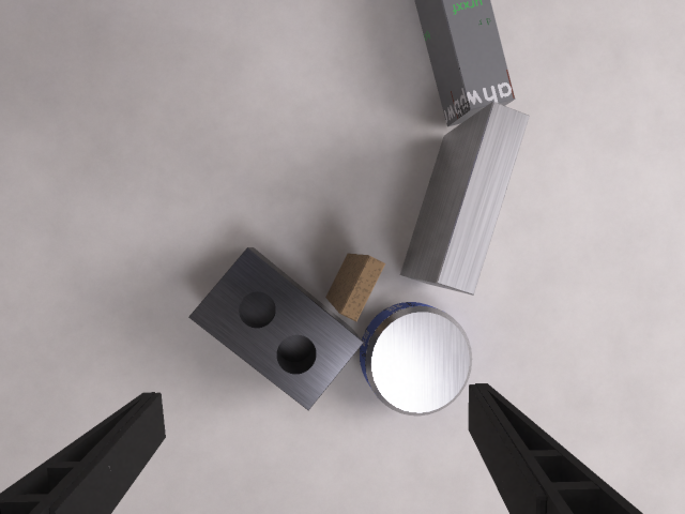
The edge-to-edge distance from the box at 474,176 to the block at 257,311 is 2.3 inches.
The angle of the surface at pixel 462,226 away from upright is 90 deg.
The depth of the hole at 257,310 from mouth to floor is 0.5 inches.
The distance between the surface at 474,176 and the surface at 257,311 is 6.8 inches.
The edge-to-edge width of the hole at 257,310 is 1.0 inches.
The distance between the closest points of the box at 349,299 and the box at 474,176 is 1.4 inches.
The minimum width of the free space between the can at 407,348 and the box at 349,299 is 1.2 inches.
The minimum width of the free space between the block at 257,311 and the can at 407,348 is 0.4 inches.
